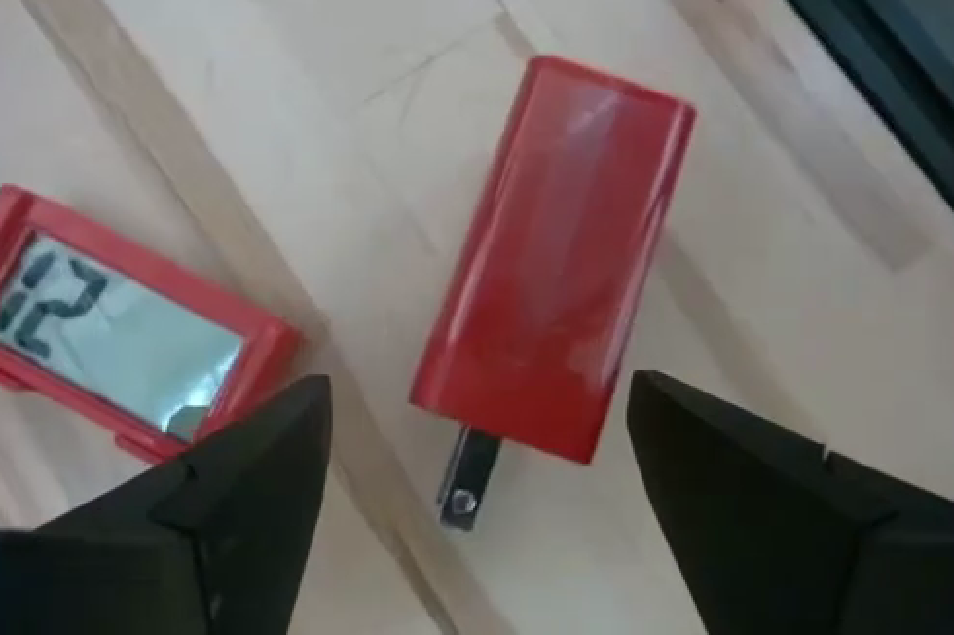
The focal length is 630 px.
With a barrier placed midway between the red plug block at column 553, row 254 and the light display, which side of it in the image, left or right, would the arm reach to grab the red plug block at column 553, row 254?
(a) left
(b) right
(b) right
Turn this picture upside down. Is the red plug block at column 553, row 254 then on the right or left of the light display?
(a) right
(b) left
(b) left
